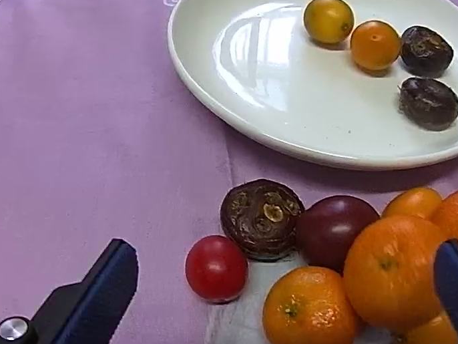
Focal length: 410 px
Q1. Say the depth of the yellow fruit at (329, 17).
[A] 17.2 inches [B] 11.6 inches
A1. [B]

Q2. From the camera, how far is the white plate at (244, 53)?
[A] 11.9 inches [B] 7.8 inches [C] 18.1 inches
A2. [A]

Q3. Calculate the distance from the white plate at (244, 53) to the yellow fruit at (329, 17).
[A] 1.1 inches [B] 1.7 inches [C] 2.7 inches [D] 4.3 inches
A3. [C]

